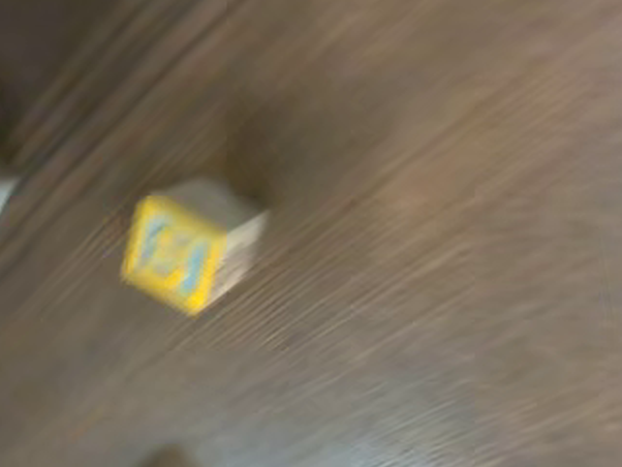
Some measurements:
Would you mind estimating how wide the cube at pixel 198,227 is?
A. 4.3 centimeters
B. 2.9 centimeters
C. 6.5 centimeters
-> A
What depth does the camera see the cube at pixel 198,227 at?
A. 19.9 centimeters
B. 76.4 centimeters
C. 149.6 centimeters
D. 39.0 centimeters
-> A
